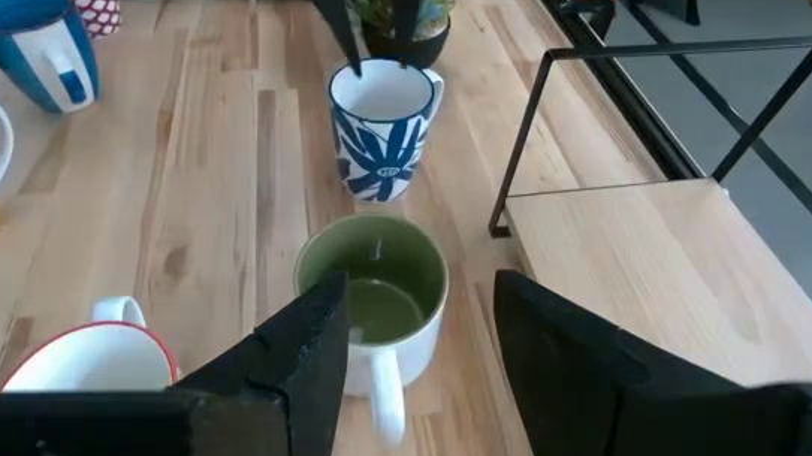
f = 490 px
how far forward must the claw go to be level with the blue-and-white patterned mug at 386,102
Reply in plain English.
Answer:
Projected onto the approach axis, the distance from the fingertips to the blue-and-white patterned mug at 386,102 comes to 32.0 centimetres.
